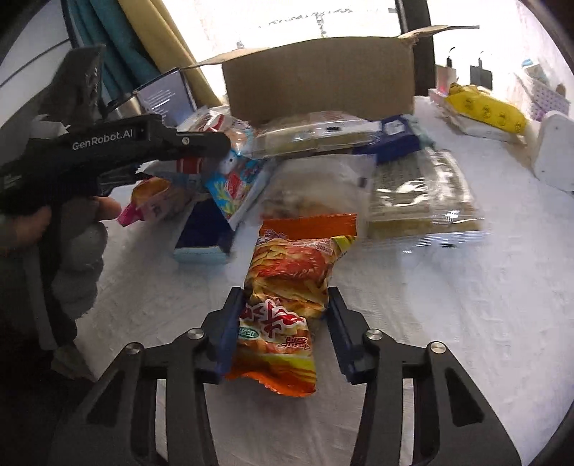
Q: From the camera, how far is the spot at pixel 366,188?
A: 14.7 cm.
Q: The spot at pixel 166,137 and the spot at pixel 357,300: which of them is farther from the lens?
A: The spot at pixel 357,300.
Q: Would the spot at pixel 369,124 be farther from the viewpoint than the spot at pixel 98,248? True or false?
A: True.
